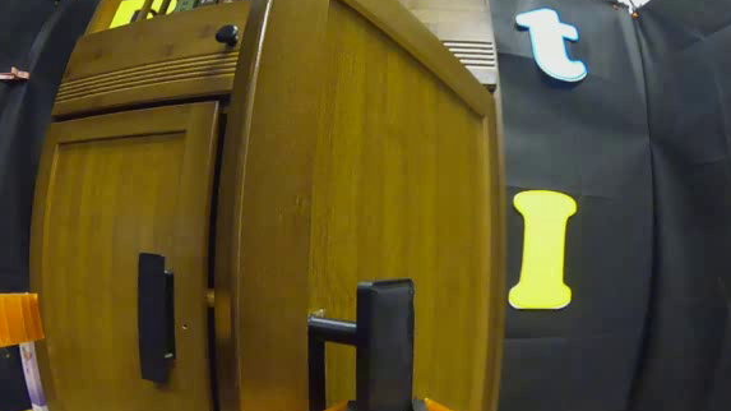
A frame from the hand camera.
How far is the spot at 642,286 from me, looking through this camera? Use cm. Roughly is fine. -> 90 cm
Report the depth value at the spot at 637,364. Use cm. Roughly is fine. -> 86 cm
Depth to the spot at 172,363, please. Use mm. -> 366 mm
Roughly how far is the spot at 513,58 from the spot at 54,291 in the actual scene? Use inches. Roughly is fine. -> 45 in
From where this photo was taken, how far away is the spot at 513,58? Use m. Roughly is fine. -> 0.99 m
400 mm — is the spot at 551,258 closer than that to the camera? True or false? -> False
